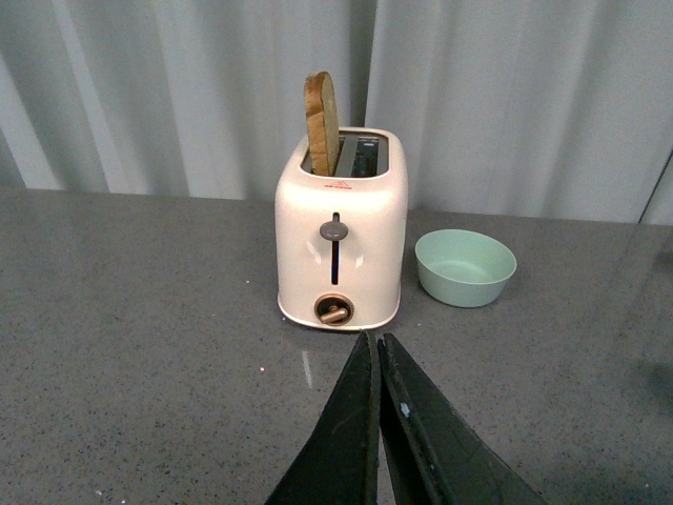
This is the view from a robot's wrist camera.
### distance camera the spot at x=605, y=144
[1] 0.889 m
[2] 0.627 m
2

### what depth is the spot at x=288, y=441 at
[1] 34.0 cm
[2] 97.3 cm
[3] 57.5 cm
1

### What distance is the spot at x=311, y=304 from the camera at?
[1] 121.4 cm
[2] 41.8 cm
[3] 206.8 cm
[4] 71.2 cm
2

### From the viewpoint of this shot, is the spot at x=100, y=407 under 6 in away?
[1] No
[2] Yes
1

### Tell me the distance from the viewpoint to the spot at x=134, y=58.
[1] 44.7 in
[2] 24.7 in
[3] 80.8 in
2

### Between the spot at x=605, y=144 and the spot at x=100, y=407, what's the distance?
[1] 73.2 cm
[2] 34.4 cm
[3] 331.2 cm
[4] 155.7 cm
1

